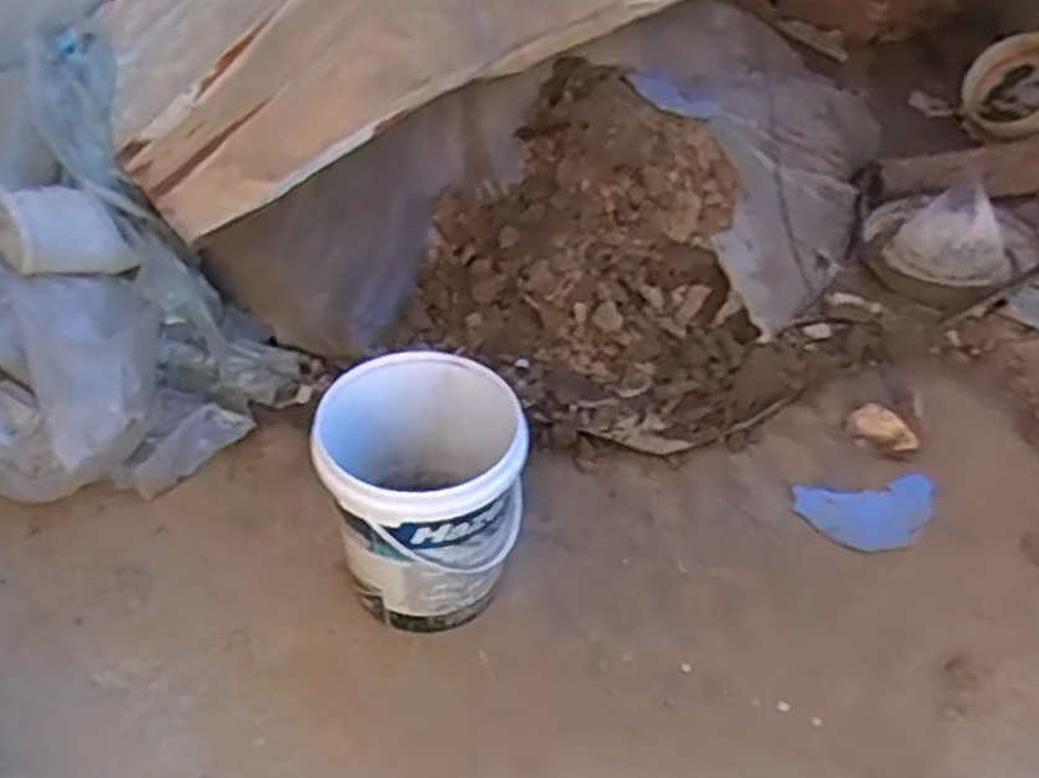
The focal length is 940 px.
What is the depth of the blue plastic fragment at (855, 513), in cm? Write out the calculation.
Edges: (793, 508), (935, 493)
True size ≈ 26.3 cm
Size in pixels = √((935 − 793)² + (508 − 493)²) = 143 px
Distance = focal length × true size / size in pixels = 940 × 26.3 / 143 = 172.9 cm
